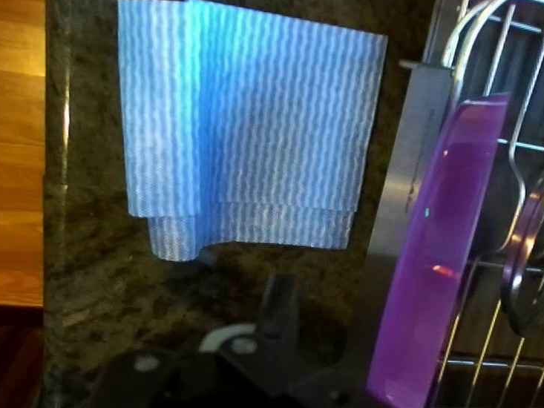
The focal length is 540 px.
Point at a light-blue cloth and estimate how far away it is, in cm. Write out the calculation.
Pixel: (251, 83)
Edges: (124, 129), (370, 129)
Size in the image = 370 - 124 = 246 px
Actual size: about 16.6 cm
Distance = focal length * actual size / size in the image = 540 * 16.6 / 246 = 36.4 cm
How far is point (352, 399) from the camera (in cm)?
9.1
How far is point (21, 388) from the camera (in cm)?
108.9
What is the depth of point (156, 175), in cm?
33.8
